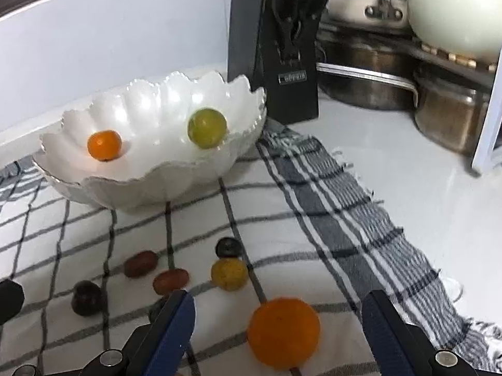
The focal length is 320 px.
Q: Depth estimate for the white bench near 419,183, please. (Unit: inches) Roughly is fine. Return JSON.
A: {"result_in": 13}
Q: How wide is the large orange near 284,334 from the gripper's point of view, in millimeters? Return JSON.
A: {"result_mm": 45}
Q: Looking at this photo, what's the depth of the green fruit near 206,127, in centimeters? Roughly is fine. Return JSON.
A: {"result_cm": 36}
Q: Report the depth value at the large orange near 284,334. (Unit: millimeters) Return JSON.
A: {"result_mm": 174}
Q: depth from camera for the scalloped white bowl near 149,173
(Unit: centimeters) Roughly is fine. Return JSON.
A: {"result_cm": 24}
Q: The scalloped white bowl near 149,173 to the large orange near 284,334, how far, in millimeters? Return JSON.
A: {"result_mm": 159}
